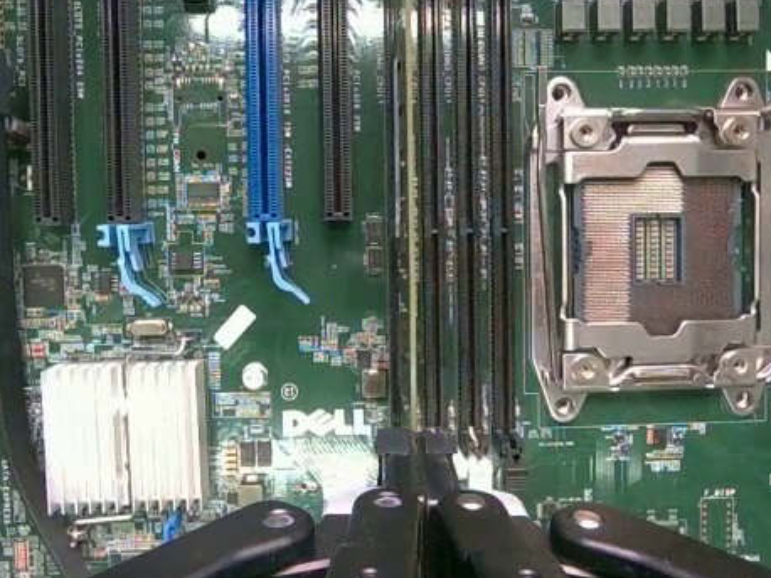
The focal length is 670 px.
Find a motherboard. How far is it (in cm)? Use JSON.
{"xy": [394, 132], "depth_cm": 19.7}
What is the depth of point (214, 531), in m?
0.094
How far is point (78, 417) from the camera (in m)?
0.186
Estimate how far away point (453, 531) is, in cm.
9.8
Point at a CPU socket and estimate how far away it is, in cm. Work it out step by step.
Position in the image: (652, 241)
Opposite edges: (650, 111), (658, 389)
Size in pixels = √((658 - 650)² + (389 - 111)²) = 278 px
Real size ≈ 8.3 cm
Distance from the camera = focal length × real size / size in pixels = 670 × 8.3 / 278 = 20.0 cm
